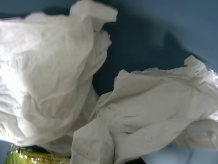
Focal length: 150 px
In camera coordinates, the tissue at pixel (43, 73) has a depth of 9 centimetres.
Relative to the camera, the point at (30, 67) sits at a depth of 9 centimetres.
The distance between the lens and the point at (5, 39) is 10 centimetres.
The point at (12, 63) has a depth from the camera of 10 centimetres.
In camera coordinates, the point at (42, 80) has a depth of 9 centimetres.
The photo places the point at (70, 38) at a depth of 9 centimetres.
